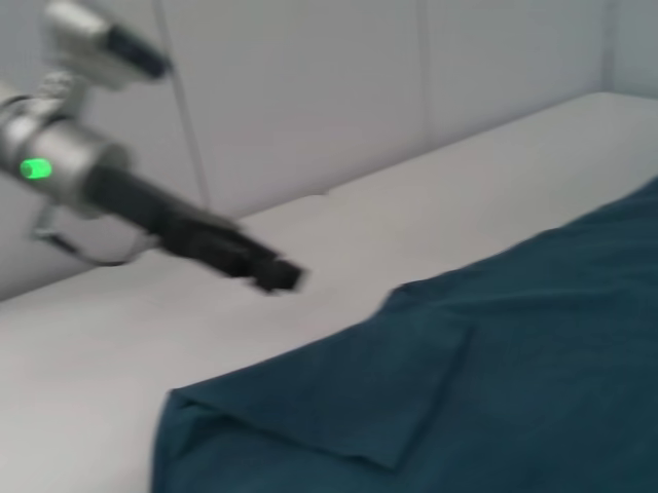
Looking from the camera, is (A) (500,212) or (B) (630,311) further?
(A) (500,212)

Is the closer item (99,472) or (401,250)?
(99,472)

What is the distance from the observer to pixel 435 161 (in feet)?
3.148

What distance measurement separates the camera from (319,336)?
0.590 meters

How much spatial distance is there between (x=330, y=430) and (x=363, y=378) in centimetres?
6.2

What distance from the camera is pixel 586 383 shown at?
1.537ft

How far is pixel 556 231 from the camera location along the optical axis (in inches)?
26.83

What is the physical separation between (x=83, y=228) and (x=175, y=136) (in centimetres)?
16.9

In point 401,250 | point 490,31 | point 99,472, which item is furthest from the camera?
point 490,31

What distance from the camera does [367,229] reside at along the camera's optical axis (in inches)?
30.95

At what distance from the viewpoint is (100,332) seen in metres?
0.673

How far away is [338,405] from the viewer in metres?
0.512

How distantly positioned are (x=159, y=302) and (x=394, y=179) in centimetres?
39.8

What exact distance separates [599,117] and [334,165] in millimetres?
437

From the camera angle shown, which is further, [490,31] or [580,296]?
[490,31]

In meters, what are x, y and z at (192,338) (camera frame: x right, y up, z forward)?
(-0.144, -0.092, 0.630)

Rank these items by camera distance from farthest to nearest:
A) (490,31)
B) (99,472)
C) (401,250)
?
1. (490,31)
2. (401,250)
3. (99,472)

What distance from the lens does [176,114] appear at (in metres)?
0.796

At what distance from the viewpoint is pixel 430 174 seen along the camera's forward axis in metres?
0.919

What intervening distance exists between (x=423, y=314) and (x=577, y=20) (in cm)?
70.0

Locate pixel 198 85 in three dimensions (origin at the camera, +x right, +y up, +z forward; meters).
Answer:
(-0.174, 0.207, 0.797)

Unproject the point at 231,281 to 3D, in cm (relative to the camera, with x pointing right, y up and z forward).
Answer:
(-12.1, -4.0, 72.3)

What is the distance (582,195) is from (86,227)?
0.623 m
